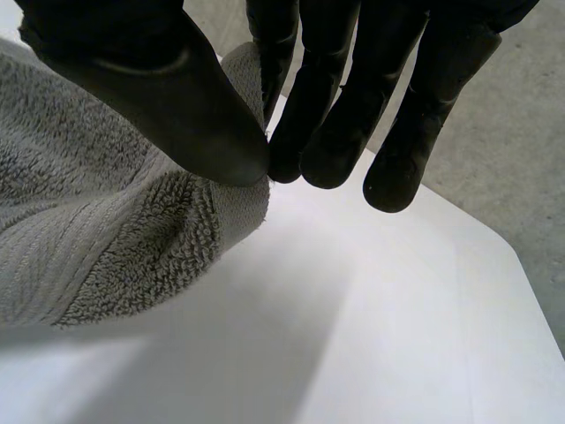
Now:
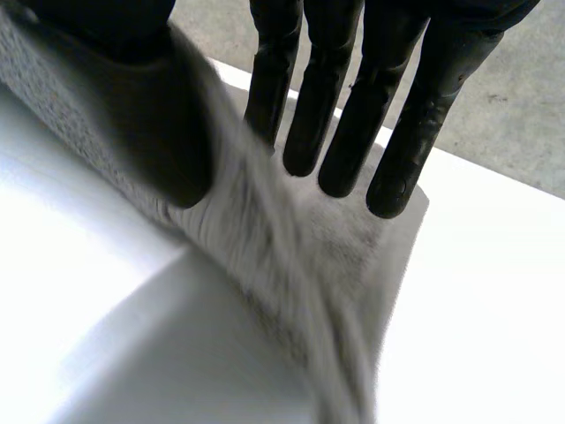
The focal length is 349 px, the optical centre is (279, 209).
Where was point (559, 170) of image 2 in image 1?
[480, 194]
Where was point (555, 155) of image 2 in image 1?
[479, 179]
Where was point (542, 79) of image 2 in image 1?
[476, 104]
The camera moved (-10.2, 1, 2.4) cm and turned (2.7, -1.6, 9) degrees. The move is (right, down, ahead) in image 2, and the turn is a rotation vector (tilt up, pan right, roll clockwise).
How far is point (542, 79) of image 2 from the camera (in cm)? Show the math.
Match in image 1: (476, 104)
Lens distortion: small
Corrected for the turn = (476, 104) rotated by (-2.7, 1.6, -9) degrees = (468, 90)
Disparity in x = 468 - 542 = -74 px
Pixels from centre = 468 - 279 = 189 px
Depth = (focal length × move right - pixels from centre × move ahead) / disparity = (349 × (-10.2) - 189 × 2.4) / (-74) = (-3559.8 - 453.6) / (-74) = -4013.4 / (-74) = 54.2 cm
